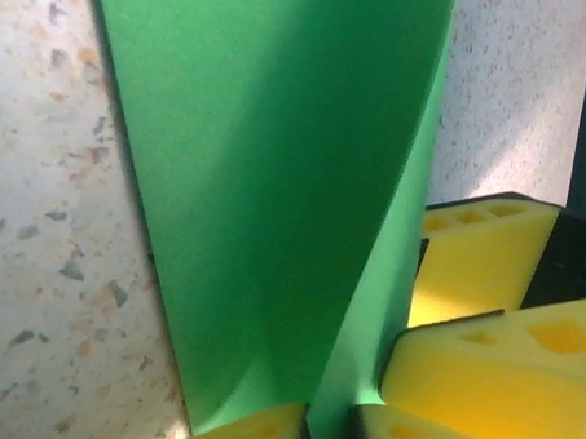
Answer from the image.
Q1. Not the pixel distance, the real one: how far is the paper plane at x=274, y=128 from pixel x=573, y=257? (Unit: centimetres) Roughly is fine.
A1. About 11 cm.

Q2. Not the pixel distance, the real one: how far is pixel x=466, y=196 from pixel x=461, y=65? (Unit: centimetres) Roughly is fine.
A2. About 6 cm.

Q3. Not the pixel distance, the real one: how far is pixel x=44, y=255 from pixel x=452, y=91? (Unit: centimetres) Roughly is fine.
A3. About 15 cm.

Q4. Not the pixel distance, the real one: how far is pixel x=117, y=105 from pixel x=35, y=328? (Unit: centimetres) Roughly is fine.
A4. About 3 cm.

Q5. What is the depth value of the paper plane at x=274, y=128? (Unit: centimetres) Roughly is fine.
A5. Somewhere near 9 cm.

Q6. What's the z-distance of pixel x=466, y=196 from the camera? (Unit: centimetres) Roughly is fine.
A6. About 22 cm.

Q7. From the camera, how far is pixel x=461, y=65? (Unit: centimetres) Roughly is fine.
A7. 18 cm.

